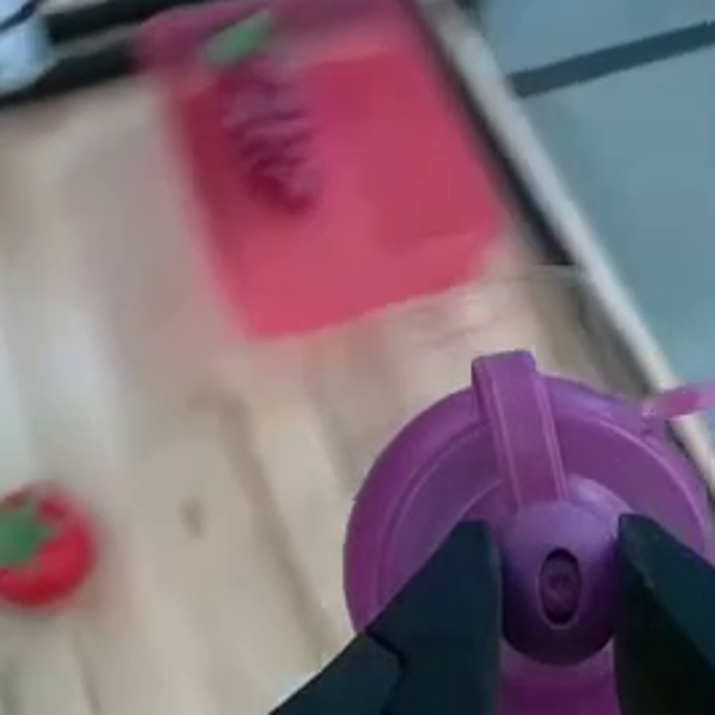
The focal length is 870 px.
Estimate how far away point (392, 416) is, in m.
0.564
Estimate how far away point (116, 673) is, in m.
0.486
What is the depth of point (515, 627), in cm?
10.3
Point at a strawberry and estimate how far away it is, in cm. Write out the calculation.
Location: (30, 534)
Endpoints: (5, 495), (58, 601)
Span in pixels = sqrt((58 - 5)**2 + (601 - 495)**2) = 119 px
Actual span ~ 6.3 cm
Depth = focal length * actual span / span in pixels = 870 * 6.3 / 119 = 46.1 cm
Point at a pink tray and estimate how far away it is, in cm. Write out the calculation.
Location: (381, 116)
Endpoints: (193, 191), (453, 99)
Span in pixels = sqrt((453 - 193)**2 + (191 - 99)**2) = 276 px
Actual span ~ 20.0 cm
Depth = focal length * actual span / span in pixels = 870 * 20.0 / 276 = 63.0 cm
